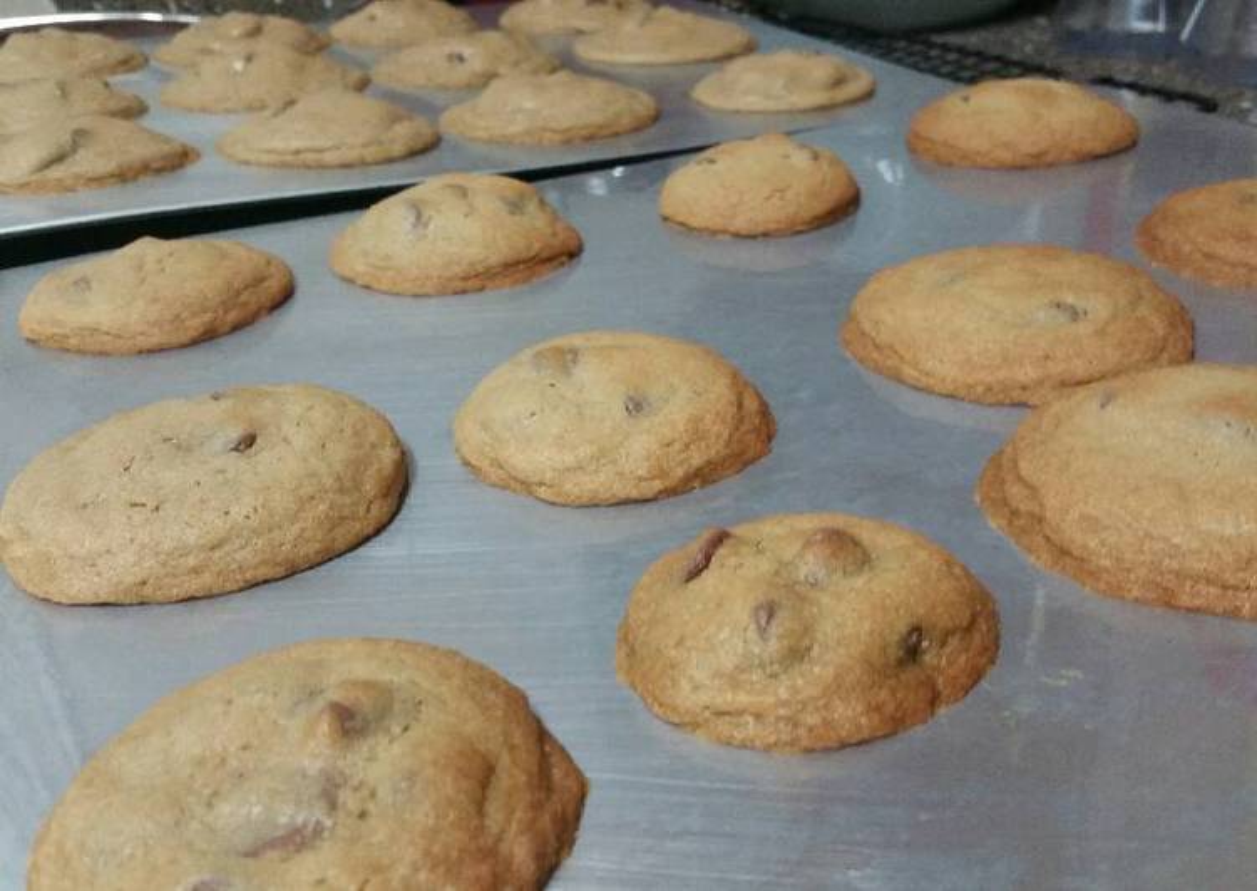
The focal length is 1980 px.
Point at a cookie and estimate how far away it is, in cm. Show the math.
Pixel: (323, 779)
Edge pixels: (52, 809), (569, 759)
Apparent span = √((569 − 52)² + (809 − 759)²) = 519 px
True span ≈ 6.9 cm
Depth = focal length × true span / apparent span = 1980 × 6.9 / 519 = 26.3 cm
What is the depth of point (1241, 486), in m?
0.310
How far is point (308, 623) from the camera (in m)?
0.318
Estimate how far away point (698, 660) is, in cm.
28.8
